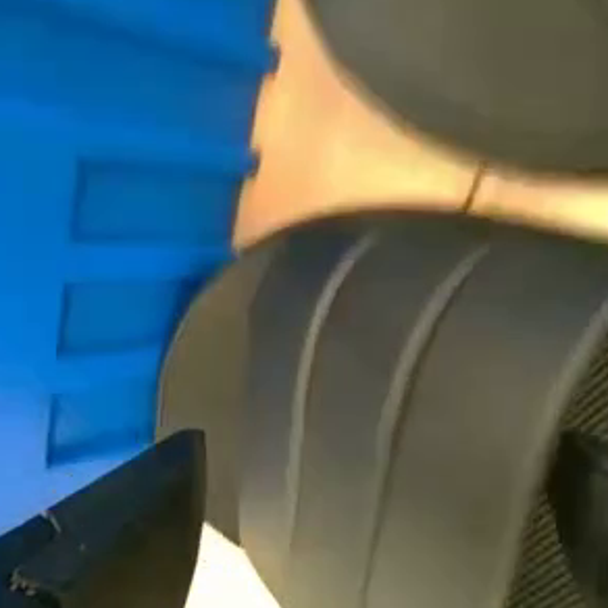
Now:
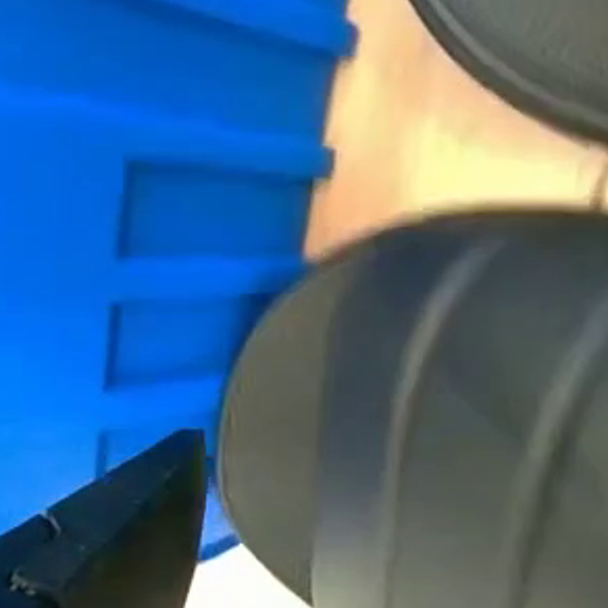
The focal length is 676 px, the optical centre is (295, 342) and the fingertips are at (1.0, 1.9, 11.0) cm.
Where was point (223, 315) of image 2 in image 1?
[160, 295]
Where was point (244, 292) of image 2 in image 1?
[179, 275]
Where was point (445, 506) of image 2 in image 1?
[339, 436]
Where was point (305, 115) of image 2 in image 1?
[233, 122]
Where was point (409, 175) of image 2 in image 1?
[321, 177]
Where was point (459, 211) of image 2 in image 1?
[358, 207]
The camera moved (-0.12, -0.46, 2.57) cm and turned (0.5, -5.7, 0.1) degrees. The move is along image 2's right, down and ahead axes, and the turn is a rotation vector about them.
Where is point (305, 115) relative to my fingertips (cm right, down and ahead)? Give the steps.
Match in image 1: (233, 122)
Lens distortion: small
Corrected for the turn = (233, 122) rotated by (-0.5, 5.7, -0.1) degrees = (300, 129)
Shift in y = 129 - 115 = 14 px
Pixels from centre = 129 - 342 = -213 px
Depth = (focal length · move down - pixels from centre · move ahead) / shift = (676 · (-0.46) - (-213) · 2.57) / 14 = (-310.96 - (-547.41)) / 14 = 236.45 / 14 = 16.9 cm
Right of the camera = (x - centre x) · depth / focal length = (305 - 295) · 16.9 / 676 = 0.2 cm
Down from the camera = (y - centre y) · depth / focal length = (115 - 342) · 16.9 / 676 = -5.7 cm
From the fingertips = (right, down, depth) - fingertips = (0.2, -5.7, 16.9) - (1.0, 1.9, 11.0) = (-0.8, -7.6, 5.9) cm
Would the fingertips close on that exact spot? no
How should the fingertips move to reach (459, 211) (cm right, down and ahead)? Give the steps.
Match in image 1: (358, 207)
Lens distortion: small
Corrected for the turn = (358, 207) rotated by (-0.5, 5.7, -0.1) degrees = (426, 211)
Shift in x = 426 - 459 = -33 px
Pixels from centre = 426 - 295 = 131 px
Depth = (focal length · move right - pixels from centre · move ahead) / shift = (676 · (-0.12) - 131 · 2.57) / (-33) = (-81.12 - 336.67) / (-33) = -417.79 / (-33) = 12.7 cm
Right of the camera = (x - centre x) · depth / focal length = (459 - 295) · 12.7 / 676 = 3.1 cm
Down from the camera = (y - centre y) · depth / focal length = (211 - 342) · 12.7 / 676 = -2.5 cm
From the fingertips = (right, down, depth) - fingertips = (3.1, -2.5, 12.7) - (1.0, 1.9, 11.0) = (2.1, -4.4, 1.7) cm
Would the fingertips close on that exact spot? no
